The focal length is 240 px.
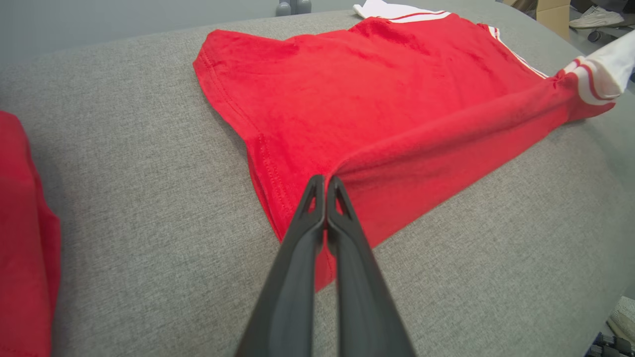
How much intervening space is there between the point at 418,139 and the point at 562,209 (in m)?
0.163

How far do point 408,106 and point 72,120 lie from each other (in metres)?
0.286

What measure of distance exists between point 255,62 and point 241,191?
0.442 feet

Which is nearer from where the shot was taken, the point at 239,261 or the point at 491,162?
the point at 239,261

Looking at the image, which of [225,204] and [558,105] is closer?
[225,204]

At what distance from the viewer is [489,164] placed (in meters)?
0.219

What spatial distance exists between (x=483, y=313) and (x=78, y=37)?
0.653m

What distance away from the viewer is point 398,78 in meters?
0.262

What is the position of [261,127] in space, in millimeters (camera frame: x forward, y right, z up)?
(194, -44, 35)

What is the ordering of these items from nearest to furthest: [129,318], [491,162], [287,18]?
[129,318] < [491,162] < [287,18]

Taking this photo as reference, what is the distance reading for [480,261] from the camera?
0.178m

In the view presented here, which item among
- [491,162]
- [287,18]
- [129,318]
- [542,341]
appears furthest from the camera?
[287,18]

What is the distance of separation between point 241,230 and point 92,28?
0.496 meters

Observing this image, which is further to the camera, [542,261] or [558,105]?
[558,105]

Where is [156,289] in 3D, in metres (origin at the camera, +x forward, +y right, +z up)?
(0.134, -0.090, -0.066)

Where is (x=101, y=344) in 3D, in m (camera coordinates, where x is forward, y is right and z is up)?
(0.118, -0.111, -0.089)

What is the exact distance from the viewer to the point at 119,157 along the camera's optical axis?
16.9 centimetres

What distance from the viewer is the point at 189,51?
0.243 m

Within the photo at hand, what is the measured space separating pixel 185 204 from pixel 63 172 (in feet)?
0.293

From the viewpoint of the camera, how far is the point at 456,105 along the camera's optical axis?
0.250 meters

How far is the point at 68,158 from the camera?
0.536ft

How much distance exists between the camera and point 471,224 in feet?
0.622

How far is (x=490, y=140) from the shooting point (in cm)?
22.4
